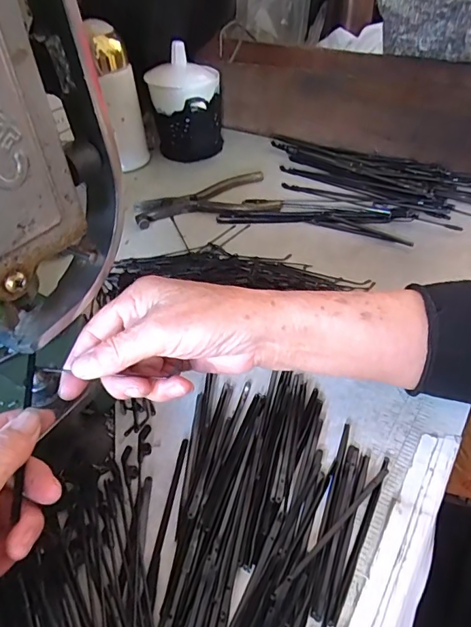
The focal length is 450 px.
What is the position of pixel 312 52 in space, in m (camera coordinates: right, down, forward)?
(0.095, -0.322, 0.560)

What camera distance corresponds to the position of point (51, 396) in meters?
0.272

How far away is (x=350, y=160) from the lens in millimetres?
548

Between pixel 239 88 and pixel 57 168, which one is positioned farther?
pixel 239 88

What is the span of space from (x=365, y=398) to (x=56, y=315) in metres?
0.210

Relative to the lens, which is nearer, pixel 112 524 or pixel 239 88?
pixel 112 524

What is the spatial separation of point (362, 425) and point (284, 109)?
0.472m

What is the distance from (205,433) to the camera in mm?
304

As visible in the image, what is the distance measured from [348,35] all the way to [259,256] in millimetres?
414

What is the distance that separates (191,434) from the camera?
0.302 metres

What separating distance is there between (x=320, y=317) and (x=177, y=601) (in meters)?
0.166

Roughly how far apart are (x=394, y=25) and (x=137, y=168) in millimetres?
341

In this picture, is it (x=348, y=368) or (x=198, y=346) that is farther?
(x=348, y=368)

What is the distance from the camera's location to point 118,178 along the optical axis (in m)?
0.252

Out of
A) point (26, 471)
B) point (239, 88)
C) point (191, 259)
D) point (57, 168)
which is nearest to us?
point (57, 168)

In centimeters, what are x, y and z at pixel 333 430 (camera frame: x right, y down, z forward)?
(6.5, 7.8, 30.1)

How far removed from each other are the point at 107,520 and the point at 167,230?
30.9cm

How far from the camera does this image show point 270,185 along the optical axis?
1.759 feet

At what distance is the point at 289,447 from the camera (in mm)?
289

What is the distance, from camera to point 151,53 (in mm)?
571

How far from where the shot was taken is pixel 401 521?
0.830ft

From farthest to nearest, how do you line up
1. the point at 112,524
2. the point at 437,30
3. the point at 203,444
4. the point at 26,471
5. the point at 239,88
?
the point at 239,88 → the point at 437,30 → the point at 203,444 → the point at 112,524 → the point at 26,471

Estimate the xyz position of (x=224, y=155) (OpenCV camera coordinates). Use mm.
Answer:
(-15, -215, 616)
